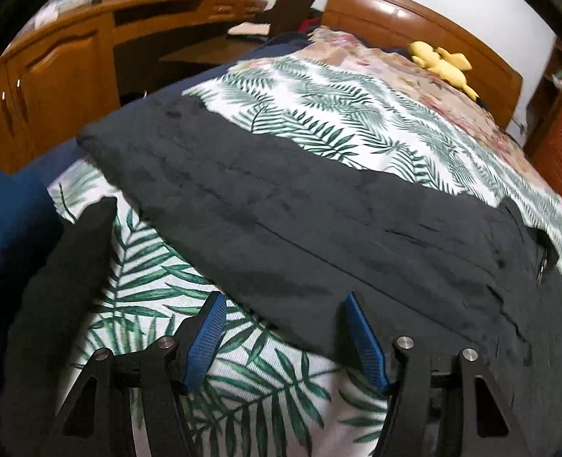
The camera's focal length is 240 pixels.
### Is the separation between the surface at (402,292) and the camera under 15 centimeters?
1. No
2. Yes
2. Yes

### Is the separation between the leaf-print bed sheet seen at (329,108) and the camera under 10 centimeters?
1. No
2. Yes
1. No

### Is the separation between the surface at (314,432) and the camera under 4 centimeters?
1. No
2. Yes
1. No

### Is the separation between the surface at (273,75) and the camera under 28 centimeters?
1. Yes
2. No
2. No

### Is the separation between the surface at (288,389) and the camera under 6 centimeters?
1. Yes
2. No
2. No

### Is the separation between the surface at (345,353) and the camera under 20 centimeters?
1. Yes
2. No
1. Yes

